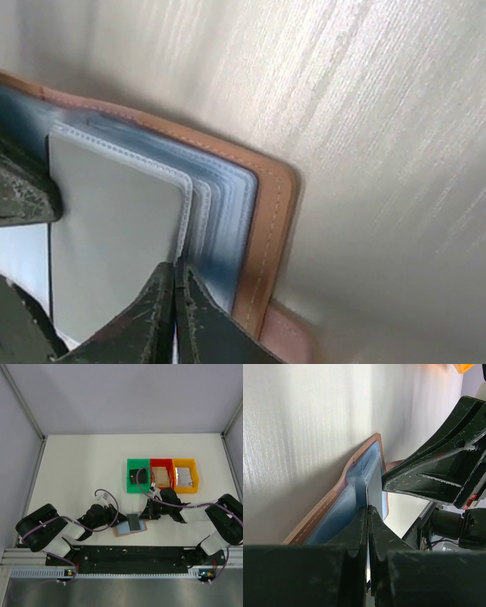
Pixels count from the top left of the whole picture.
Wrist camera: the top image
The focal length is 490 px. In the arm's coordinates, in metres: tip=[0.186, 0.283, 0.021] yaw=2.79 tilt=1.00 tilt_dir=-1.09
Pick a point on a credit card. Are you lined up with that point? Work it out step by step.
Credit card: at (117, 232)
Going straight down, the gripper lands at: (203, 263)
Offset right in the picture ~ -0.022 m
Offset up in the picture ~ 0.009 m
Picture right, in the arm's axes = (cos(yaw), sin(yaw)) = (cos(2.79), sin(2.79)) = (-0.939, 0.344)
Picture up, in the arm's axes = (-sin(yaw), cos(yaw)) = (-0.344, -0.939)
Move = offset right * picture right + offset up * picture up = -0.022 * (-0.939, 0.344) + 0.009 * (-0.344, -0.939) = (0.018, -0.016) m
Target = tip + move = (0.186, 0.283) + (0.018, -0.016) = (0.204, 0.267) m
Distance to move = sqrt(0.018**2 + (-0.016)**2) = 0.024 m
Lined up (within 0.02 m)? 0.024 >= 0.02, so no
